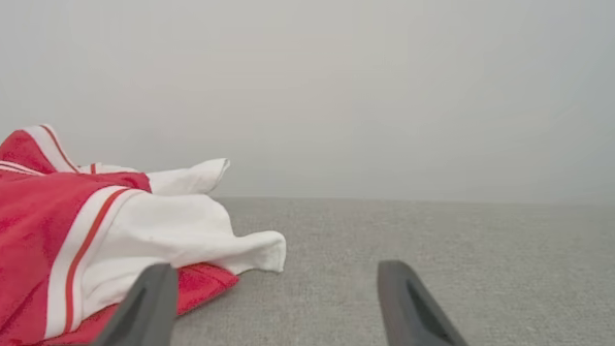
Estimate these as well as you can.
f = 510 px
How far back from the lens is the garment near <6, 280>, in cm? 23.8 cm
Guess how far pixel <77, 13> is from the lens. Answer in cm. 50.8 cm
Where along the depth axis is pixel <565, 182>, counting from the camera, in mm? 649 mm
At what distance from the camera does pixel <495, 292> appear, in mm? 312 mm
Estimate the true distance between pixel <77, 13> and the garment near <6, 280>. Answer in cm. 35.5 cm
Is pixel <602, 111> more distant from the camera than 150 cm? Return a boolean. false
